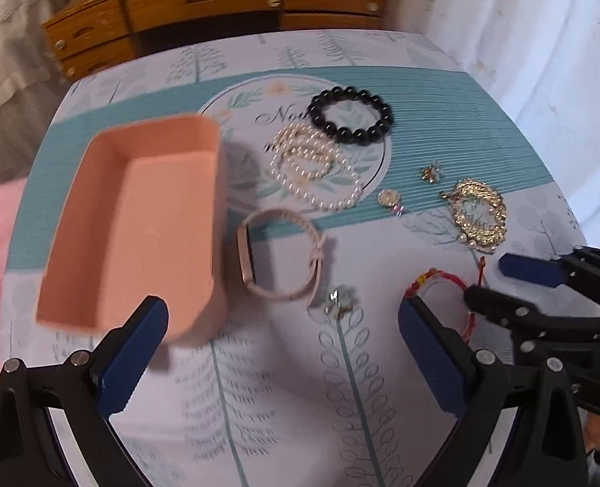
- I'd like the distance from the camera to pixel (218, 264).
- 6.5 in
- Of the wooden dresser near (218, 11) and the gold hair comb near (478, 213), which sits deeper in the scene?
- the wooden dresser
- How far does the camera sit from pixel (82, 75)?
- 26.1 in
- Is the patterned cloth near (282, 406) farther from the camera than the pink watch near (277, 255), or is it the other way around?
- the pink watch
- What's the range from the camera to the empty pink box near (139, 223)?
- 8.2 in
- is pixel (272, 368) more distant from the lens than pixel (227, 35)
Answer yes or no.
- no
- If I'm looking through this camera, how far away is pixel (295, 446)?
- 5.9 in
